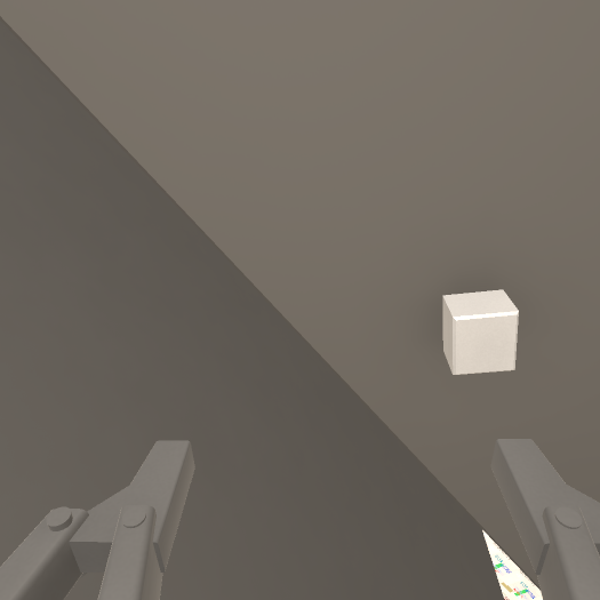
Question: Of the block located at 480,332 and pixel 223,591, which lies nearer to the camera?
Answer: block located at 480,332

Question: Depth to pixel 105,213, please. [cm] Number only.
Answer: 53.8

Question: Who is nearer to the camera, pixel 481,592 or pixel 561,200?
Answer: pixel 561,200

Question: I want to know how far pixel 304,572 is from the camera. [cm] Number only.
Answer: 45.2

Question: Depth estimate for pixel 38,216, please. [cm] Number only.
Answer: 44.6

